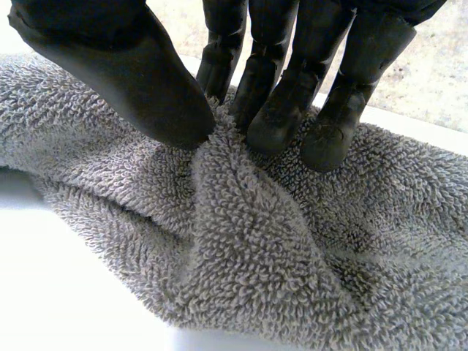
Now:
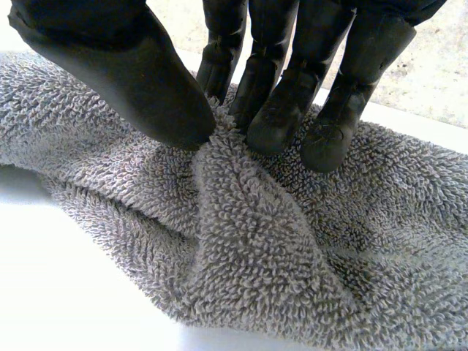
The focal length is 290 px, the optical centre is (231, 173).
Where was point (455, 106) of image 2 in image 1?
[452, 109]
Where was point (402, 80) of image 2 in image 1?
[399, 84]
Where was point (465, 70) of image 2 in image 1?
[460, 74]
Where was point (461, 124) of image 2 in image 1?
[457, 128]
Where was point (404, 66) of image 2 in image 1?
[400, 70]
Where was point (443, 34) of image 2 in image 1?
[438, 38]
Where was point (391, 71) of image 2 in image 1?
[388, 75]
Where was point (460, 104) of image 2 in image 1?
[456, 107]
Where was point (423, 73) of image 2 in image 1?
[420, 77]
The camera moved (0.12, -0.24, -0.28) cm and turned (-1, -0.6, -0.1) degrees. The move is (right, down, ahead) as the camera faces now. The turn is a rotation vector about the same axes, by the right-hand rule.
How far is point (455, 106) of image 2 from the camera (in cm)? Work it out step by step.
Match in image 1: (452, 109)
Lens distortion: small
With the camera's turn undone = (452, 109) rotated by (1, 0.6, 0.1) degrees = (458, 104)
Shift in x = 458 - 455 = 3 px, too small to triangulate
Depth by eye ~ 50.6 cm
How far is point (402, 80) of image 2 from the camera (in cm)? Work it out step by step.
Match in image 1: (399, 84)
Lens distortion: small
With the camera's turn undone = (399, 84) rotated by (1, 0.6, 0.1) degrees = (404, 78)
Shift in x = 404 - 402 = 2 px, too small to triangulate
Depth by eye ~ 53.3 cm
